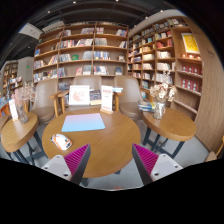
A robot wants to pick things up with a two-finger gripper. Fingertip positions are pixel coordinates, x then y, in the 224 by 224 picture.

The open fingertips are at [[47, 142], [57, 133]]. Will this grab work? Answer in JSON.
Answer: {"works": false, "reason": "slips"}

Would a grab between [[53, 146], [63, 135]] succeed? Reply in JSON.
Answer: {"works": true}

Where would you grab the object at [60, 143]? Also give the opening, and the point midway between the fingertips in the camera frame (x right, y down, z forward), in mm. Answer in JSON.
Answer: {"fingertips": [[54, 145], [70, 138]], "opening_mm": 90, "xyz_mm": [-233, 143, 342]}

